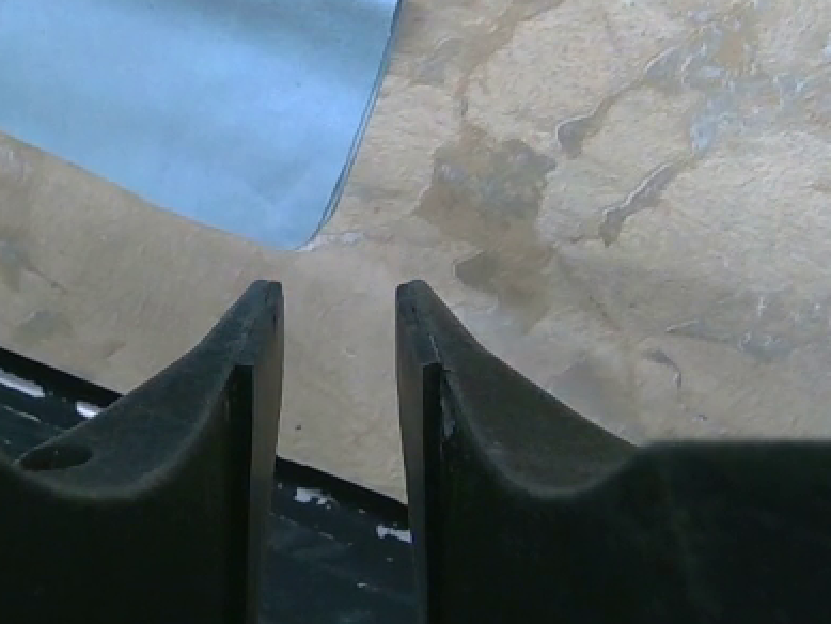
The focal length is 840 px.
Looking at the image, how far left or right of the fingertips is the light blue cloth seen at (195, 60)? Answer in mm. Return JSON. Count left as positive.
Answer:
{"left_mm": 32}
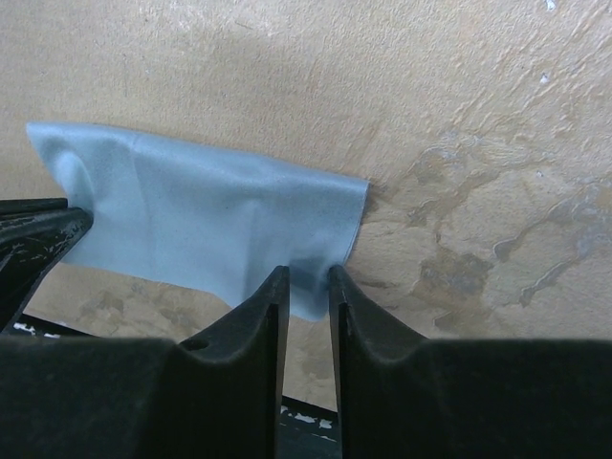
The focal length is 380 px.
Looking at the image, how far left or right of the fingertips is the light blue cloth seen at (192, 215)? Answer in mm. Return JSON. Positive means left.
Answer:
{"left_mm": 48}
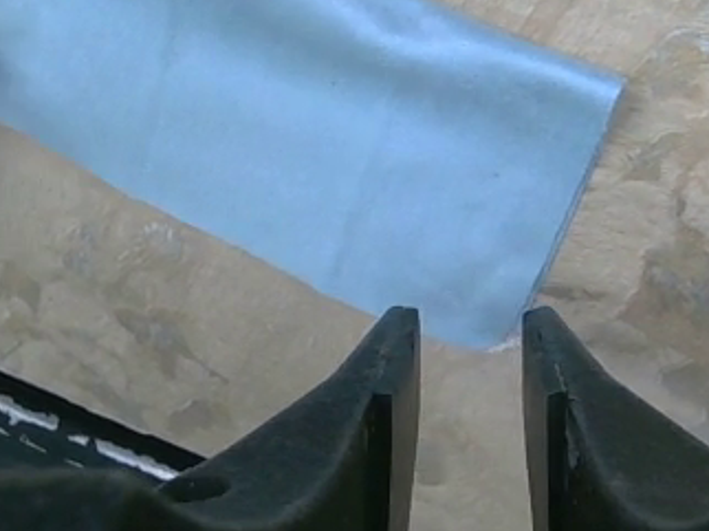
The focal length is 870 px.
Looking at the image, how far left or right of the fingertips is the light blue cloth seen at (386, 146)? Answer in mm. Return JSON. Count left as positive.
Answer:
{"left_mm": 17}
